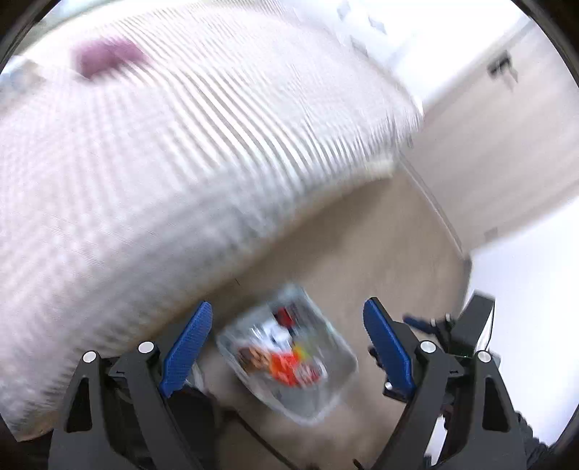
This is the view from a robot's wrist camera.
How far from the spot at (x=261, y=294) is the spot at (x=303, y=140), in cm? 45.4
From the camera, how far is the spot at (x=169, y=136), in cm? 13.9
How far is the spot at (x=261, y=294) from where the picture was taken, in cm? 58.3
